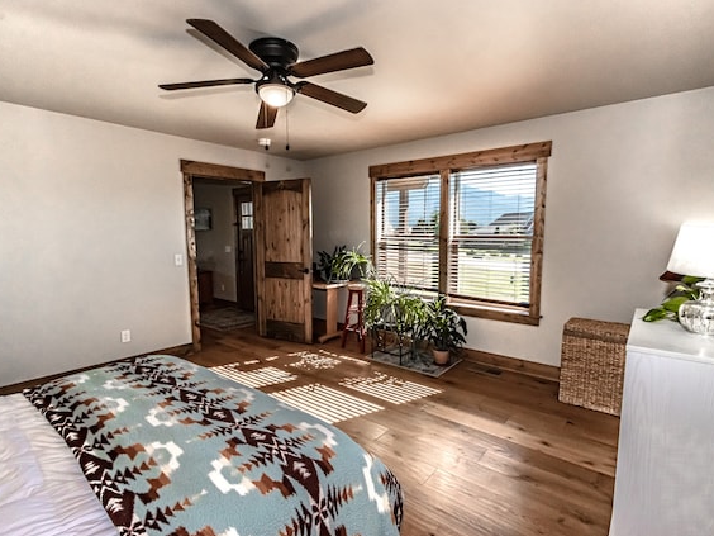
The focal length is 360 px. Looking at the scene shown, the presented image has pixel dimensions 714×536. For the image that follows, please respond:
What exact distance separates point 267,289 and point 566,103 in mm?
3975

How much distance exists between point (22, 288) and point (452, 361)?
13.7 ft

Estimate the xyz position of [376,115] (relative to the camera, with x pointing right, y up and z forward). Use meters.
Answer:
(0.19, 1.42, 3.34)

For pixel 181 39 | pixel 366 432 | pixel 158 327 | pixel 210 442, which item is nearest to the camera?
pixel 210 442

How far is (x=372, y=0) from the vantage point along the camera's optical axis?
5.53 ft

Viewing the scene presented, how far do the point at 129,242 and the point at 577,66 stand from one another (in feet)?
14.1

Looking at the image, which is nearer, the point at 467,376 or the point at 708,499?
the point at 708,499

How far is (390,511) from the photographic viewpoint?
132 cm

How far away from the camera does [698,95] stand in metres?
2.66

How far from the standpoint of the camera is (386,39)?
6.64 ft

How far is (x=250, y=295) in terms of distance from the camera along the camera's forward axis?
6.45m

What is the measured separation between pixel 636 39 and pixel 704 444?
6.80ft

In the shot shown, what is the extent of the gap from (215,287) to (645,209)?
6.76 m

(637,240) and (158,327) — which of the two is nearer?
(637,240)

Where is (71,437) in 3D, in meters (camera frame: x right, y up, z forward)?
(-1.01, -0.60, 1.30)

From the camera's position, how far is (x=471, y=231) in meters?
3.93

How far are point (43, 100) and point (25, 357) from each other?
7.36 ft

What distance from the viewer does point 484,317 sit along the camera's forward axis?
12.6 feet

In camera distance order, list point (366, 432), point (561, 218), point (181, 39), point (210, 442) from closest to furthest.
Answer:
1. point (210, 442)
2. point (181, 39)
3. point (366, 432)
4. point (561, 218)

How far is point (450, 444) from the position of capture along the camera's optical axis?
242 centimetres

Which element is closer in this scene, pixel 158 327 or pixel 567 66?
pixel 567 66

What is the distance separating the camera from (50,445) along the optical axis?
129 cm

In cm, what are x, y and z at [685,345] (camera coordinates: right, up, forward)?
(138, -32, 145)
